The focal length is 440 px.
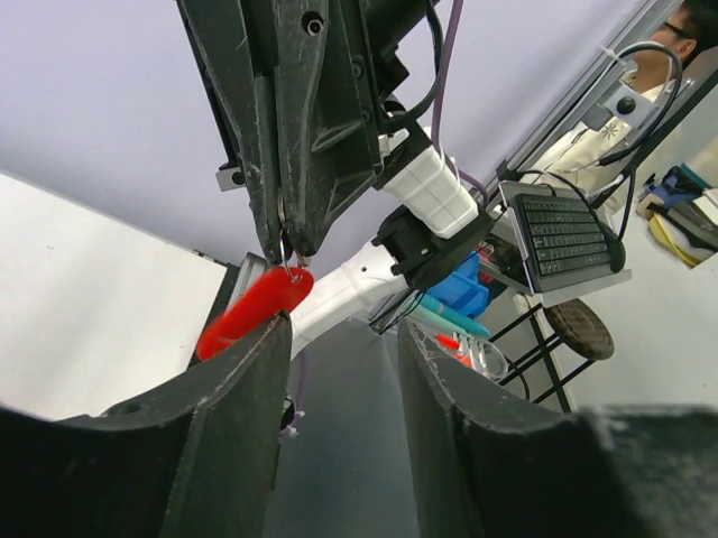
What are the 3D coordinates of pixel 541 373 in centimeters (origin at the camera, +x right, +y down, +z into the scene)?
(109.8, 59.4, 261.1)

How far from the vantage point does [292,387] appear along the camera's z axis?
0.708 meters

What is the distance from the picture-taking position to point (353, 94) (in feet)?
0.584

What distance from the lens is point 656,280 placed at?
2.244 meters

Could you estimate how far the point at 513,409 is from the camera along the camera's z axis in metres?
0.072

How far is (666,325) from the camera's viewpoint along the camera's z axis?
211.0 cm

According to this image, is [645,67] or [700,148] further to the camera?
[700,148]

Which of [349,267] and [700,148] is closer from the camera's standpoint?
[349,267]

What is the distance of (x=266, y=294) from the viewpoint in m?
0.134

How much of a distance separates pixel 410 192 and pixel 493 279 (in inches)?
43.30

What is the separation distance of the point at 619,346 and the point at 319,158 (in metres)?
2.576

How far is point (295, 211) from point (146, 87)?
0.649 metres

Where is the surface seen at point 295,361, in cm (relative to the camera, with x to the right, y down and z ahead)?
(-10.3, 14.7, 74.4)

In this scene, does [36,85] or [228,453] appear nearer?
[228,453]

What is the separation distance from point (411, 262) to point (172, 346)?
37.8 centimetres

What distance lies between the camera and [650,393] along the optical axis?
2065 mm

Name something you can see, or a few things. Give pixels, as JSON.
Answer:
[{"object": "thin keyring", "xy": [294, 267]}]

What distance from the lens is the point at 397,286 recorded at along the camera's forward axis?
21.18 inches
